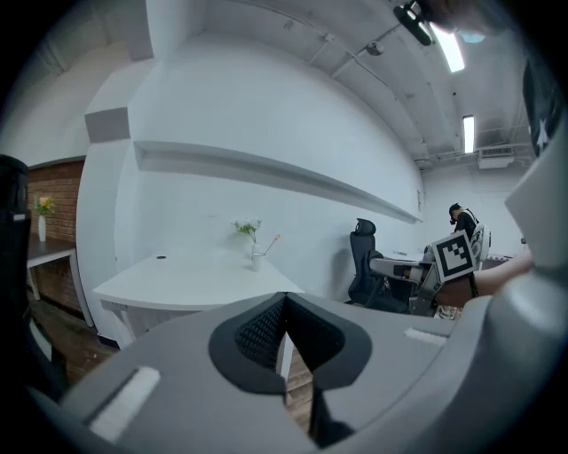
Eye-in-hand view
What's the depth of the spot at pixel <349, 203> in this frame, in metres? 1.434 metres.
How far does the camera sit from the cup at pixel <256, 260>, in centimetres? 68.6 centimetres.
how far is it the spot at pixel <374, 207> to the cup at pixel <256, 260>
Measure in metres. 1.820 metres.
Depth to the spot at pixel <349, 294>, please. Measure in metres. 1.148 metres.
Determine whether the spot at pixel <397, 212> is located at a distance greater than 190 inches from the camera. No.
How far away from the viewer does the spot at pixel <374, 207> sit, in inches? 66.6 inches.
